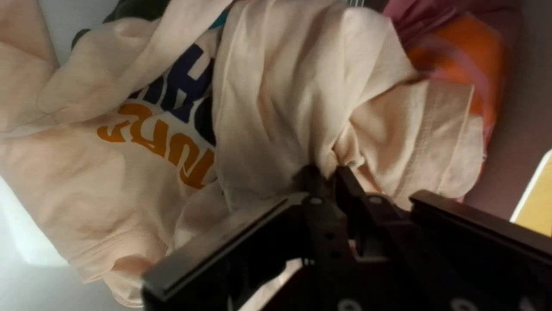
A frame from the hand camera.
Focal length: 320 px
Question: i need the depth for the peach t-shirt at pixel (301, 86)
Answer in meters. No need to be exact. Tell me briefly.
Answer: Estimated at 0.15 metres.

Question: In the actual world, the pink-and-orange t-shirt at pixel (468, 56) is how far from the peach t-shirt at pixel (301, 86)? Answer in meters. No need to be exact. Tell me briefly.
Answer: roughly 0.11 metres

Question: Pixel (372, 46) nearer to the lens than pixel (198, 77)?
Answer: Yes

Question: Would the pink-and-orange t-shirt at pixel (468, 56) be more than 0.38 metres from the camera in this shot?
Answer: No

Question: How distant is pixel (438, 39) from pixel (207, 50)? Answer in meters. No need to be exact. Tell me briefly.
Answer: About 0.13 metres apart.

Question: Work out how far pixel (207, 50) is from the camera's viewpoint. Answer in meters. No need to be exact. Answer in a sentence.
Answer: I'd say 0.17 metres.

